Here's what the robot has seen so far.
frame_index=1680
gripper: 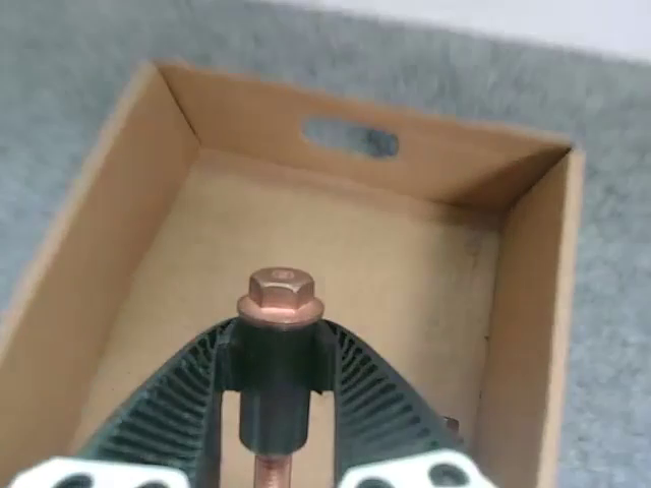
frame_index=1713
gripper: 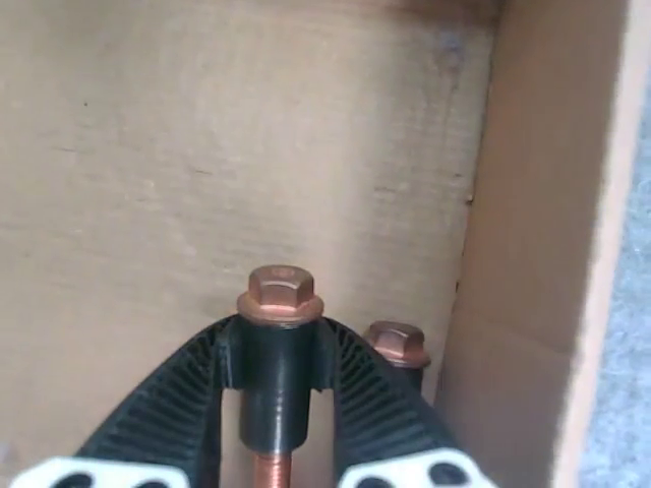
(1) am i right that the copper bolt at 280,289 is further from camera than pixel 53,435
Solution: nope
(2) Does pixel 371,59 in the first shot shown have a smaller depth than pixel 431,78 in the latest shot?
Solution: nope
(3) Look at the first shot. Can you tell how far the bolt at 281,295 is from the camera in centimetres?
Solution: 10.9 centimetres
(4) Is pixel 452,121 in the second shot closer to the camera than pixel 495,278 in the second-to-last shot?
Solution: yep
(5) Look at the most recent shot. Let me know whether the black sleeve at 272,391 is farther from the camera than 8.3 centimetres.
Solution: yep
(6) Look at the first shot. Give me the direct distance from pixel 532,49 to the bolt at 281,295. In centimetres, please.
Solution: 27.1 centimetres
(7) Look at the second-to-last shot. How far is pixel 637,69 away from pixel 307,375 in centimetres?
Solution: 29.6 centimetres
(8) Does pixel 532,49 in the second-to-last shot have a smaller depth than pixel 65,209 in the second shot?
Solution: nope
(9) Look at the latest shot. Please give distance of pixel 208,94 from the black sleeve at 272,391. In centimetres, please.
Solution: 9.9 centimetres
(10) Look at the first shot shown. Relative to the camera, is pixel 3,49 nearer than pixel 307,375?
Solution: nope
